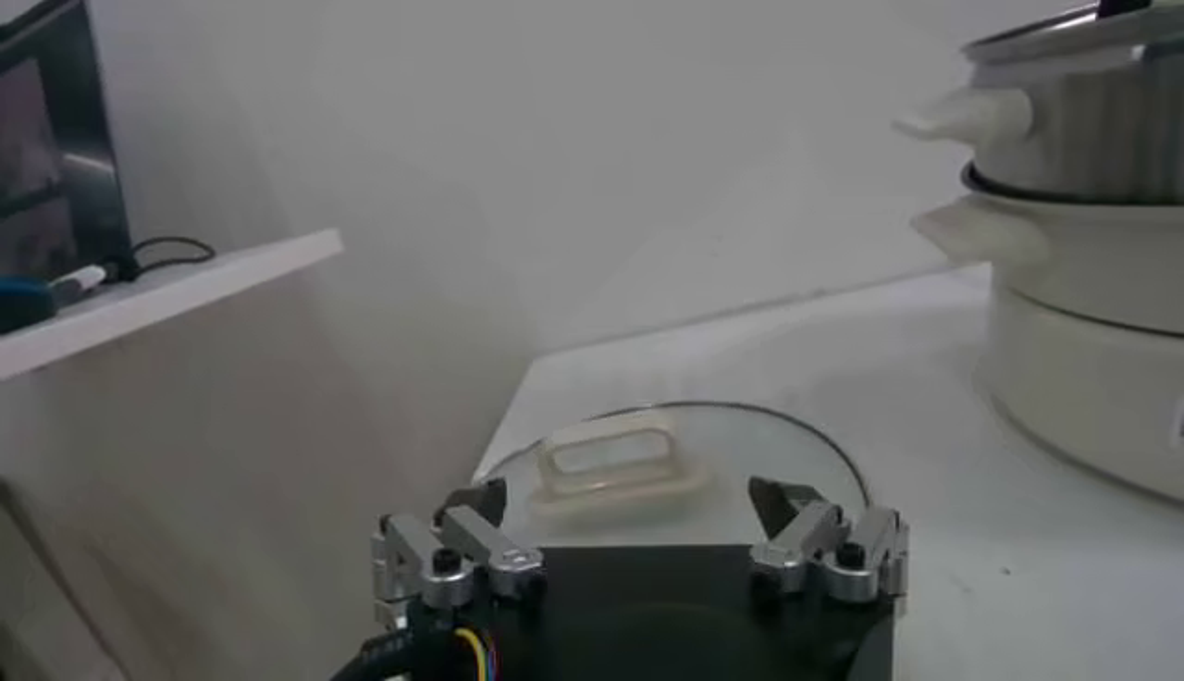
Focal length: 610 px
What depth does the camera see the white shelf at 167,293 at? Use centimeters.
35.5
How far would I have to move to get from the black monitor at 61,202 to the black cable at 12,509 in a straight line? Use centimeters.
55.6
